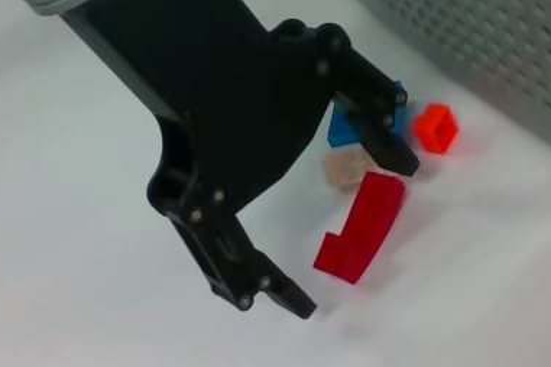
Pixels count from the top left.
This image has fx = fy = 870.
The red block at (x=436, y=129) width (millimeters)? 18 mm
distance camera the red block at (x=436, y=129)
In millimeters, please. 367 mm
